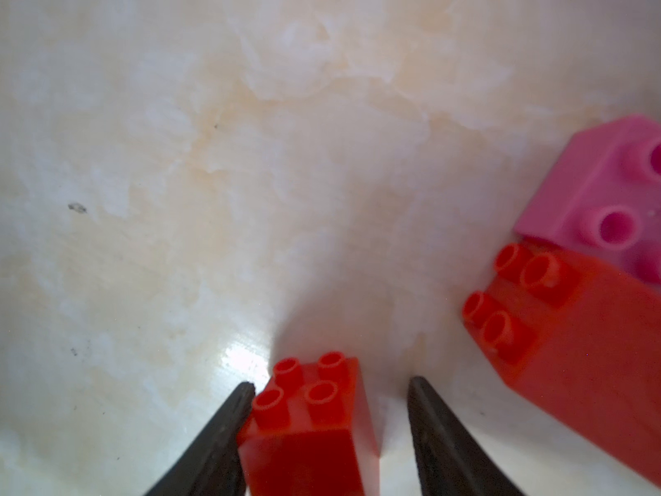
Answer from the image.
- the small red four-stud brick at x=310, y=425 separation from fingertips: 1 in
